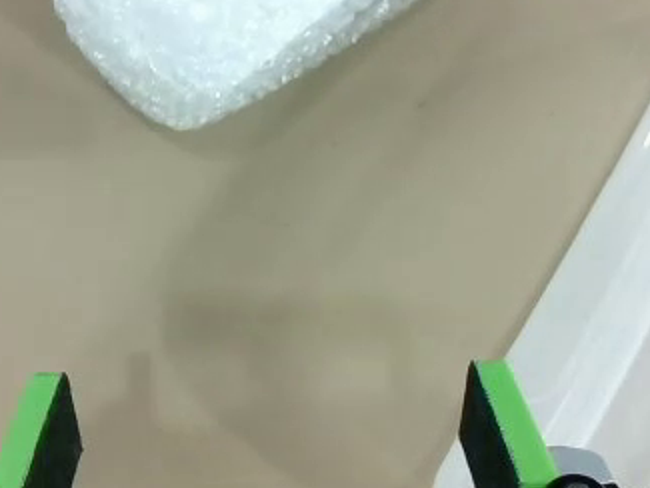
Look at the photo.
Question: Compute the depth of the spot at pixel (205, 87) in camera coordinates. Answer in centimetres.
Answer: 18.9 centimetres.

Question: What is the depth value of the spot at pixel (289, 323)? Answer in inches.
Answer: 10.5 inches.

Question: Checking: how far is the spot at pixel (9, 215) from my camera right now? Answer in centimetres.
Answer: 24.5 centimetres.

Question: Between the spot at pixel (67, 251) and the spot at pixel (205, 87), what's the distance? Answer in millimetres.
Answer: 96 millimetres.

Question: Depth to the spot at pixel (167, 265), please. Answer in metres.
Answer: 0.258 metres.

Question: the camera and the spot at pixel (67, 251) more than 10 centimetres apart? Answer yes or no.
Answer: Yes.

